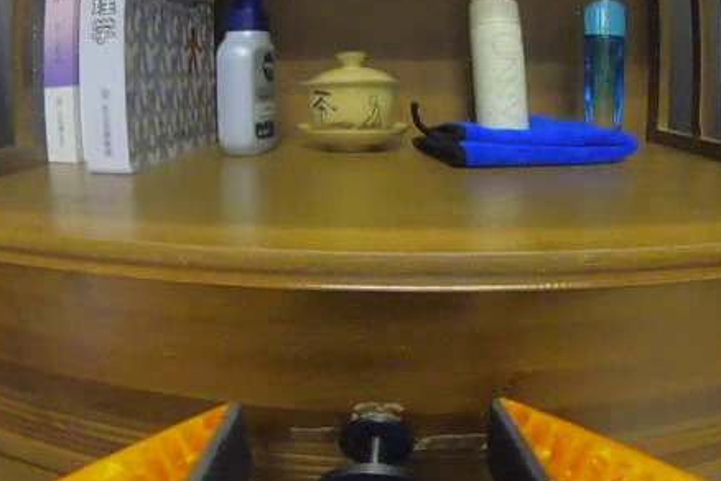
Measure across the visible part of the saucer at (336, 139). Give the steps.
Real span ≈ 6.9 cm
Opposite edges: (305, 137), (399, 135)
Apparent span = sqrt((399 - 305)^2 + (137 - 135)^2) = 94 px
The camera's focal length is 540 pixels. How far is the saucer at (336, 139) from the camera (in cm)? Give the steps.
Depth = focal length * real span / apparent span = 540 * 6.9 / 94 = 39.6 cm
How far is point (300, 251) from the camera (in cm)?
18.1
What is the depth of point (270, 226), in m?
0.211
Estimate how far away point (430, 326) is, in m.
0.169
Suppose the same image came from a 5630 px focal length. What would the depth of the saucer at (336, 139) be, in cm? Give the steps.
Depth = focal length * real span / apparent span = 5630 * 6.9 / 94 = 413.3 cm
